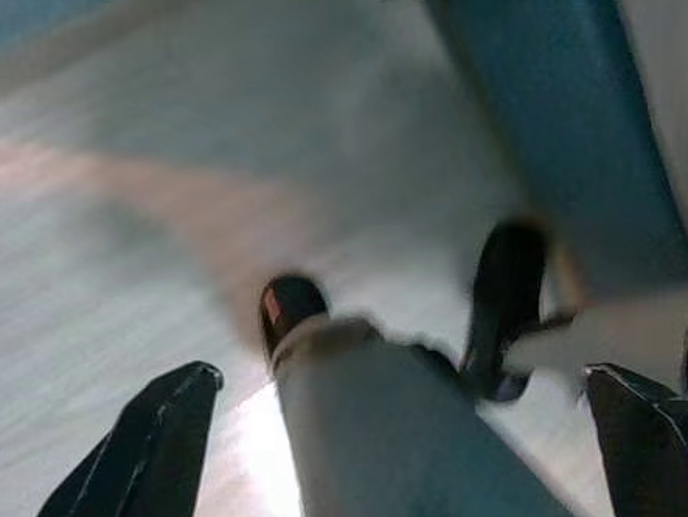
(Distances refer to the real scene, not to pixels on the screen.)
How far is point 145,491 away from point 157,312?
0.542 meters

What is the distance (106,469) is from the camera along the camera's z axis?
0.256ft

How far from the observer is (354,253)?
25.03 inches

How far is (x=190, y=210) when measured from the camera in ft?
1.932

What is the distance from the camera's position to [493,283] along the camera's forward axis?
0.648 meters

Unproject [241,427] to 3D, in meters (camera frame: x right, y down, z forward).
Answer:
(-0.100, 0.166, 0.619)

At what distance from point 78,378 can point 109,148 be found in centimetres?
21.4

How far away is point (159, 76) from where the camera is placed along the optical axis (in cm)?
58.3

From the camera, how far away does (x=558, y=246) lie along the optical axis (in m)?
0.700

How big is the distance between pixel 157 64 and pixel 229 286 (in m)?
0.214

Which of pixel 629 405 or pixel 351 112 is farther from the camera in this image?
pixel 351 112

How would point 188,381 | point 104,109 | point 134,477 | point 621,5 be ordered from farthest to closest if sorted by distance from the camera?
point 104,109 > point 621,5 > point 188,381 > point 134,477

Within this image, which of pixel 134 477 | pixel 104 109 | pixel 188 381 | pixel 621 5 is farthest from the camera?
pixel 104 109

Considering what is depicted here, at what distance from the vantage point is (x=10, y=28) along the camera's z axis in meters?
0.475

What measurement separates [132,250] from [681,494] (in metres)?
0.568

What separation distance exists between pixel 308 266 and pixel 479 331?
0.188m

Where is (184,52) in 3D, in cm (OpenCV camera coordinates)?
(-14.6, -18.9, 58.5)

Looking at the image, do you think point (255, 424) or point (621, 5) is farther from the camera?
point (255, 424)

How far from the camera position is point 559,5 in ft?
1.602

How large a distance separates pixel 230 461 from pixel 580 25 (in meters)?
0.493

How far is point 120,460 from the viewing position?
0.260ft

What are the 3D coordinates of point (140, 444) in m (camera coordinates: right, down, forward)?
(-0.027, 0.024, 0.082)
